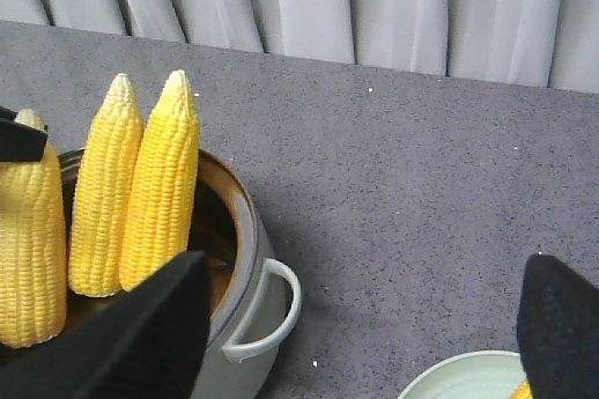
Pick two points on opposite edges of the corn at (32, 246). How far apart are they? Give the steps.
Actual size ≈ 12.7 cm
Opposite edges: (32, 162), (32, 344)
Apparent size = 344 − 162 = 182 px
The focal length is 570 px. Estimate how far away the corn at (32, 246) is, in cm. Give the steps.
Distance from the camera = focal length × actual size / apparent size = 570 × 12.7 / 182 = 39.8 cm
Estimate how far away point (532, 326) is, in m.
0.113
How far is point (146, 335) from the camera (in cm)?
8.7
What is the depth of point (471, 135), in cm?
65.3
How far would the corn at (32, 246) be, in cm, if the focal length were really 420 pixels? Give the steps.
Distance from the camera = focal length × actual size / apparent size = 420 × 12.7 / 182 = 29.3 cm
